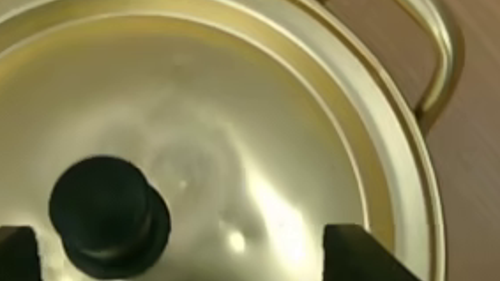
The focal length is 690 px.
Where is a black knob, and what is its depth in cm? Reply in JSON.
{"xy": [110, 216], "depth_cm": 15.8}
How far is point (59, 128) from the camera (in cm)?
19.4
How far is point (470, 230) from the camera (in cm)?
25.8
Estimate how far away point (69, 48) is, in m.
0.206
